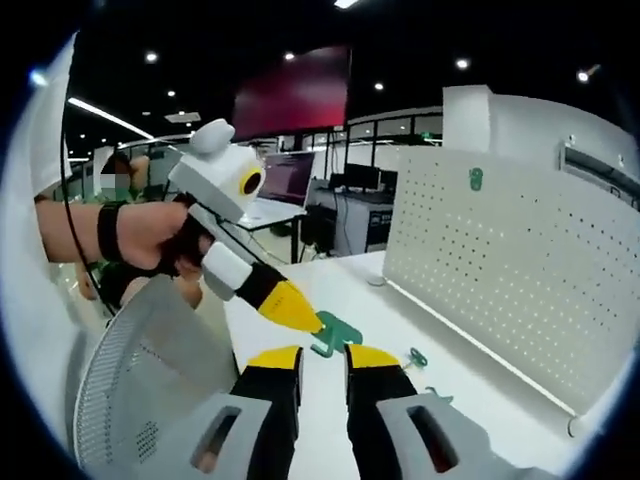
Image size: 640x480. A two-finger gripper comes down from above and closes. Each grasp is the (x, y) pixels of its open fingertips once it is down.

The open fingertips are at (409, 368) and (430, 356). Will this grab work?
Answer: Yes

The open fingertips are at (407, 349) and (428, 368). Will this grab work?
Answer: Yes

